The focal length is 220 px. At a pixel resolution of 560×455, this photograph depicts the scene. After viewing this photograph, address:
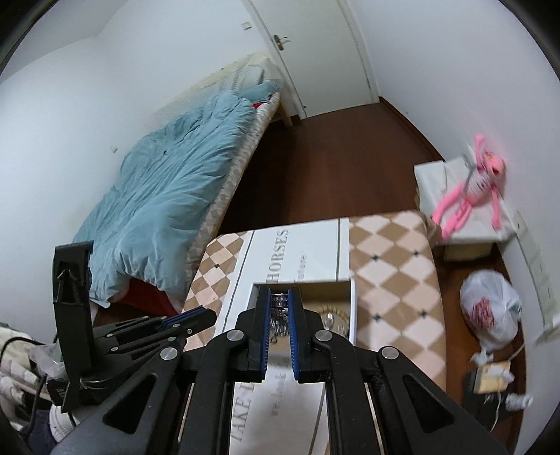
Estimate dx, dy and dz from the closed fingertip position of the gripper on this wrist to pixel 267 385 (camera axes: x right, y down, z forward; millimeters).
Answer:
(-20, 220, 183)

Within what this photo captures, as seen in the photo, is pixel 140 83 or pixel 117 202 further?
pixel 140 83

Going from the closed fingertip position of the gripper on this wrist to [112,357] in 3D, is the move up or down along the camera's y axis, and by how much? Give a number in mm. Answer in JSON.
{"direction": "down", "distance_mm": 49}

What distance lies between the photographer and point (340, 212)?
1.11m

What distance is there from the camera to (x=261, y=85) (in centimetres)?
160.8

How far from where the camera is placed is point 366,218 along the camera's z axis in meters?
0.46

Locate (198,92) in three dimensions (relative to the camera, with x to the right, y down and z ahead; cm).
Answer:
(-87.8, -159.0, 185.1)

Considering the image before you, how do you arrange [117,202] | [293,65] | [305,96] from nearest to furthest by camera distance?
1. [117,202]
2. [293,65]
3. [305,96]

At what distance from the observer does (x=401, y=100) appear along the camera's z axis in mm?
1264

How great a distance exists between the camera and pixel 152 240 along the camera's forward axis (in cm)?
53.8

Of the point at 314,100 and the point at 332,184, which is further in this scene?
the point at 314,100

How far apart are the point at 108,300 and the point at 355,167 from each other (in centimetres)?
148.0

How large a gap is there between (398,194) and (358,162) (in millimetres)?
409

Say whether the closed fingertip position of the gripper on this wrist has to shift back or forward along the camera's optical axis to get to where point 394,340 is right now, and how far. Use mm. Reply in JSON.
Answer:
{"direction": "forward", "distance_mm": 152}

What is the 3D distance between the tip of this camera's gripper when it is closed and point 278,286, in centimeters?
24.3

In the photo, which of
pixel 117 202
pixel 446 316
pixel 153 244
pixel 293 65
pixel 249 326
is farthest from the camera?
pixel 293 65

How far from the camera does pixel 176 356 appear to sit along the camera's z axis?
2.52 inches

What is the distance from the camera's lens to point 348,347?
7.1 centimetres

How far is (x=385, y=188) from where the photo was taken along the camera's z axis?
108.6 centimetres

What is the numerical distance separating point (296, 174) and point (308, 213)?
43.0 centimetres

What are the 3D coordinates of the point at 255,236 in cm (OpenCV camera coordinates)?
(-6.0, -0.3, 56.1)

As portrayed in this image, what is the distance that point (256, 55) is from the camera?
153.8 centimetres

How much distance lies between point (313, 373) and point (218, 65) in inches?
99.67

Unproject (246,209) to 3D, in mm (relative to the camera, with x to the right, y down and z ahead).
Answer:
(-219, -192, 1448)

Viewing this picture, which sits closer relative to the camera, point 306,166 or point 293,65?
point 306,166

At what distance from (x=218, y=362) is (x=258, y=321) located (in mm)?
32

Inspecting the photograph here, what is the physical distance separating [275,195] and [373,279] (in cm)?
114.0
